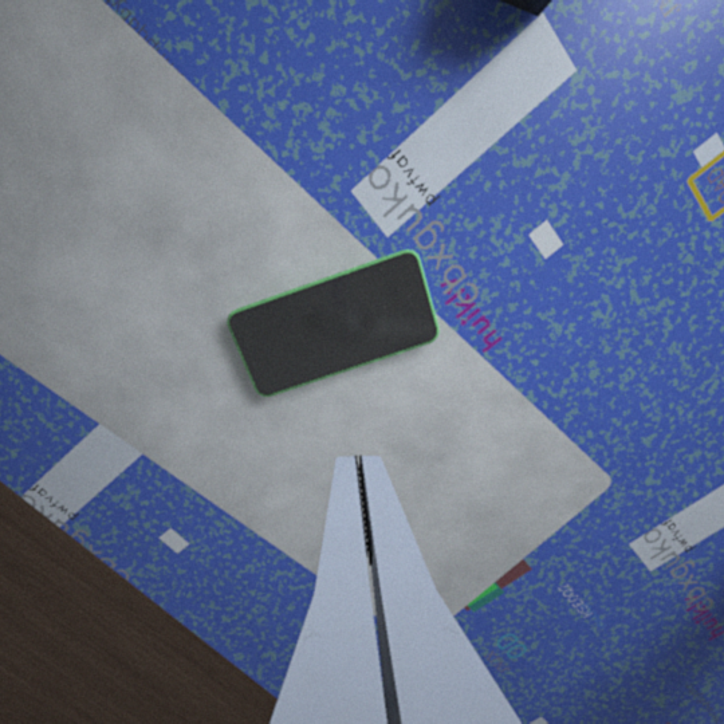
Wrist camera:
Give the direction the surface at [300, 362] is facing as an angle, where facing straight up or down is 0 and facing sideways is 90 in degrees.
roughly 0 deg
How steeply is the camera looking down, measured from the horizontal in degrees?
roughly 74 deg
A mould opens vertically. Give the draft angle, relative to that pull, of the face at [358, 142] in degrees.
roughly 90 deg
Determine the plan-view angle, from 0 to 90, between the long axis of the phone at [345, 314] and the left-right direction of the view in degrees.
roughly 18 deg
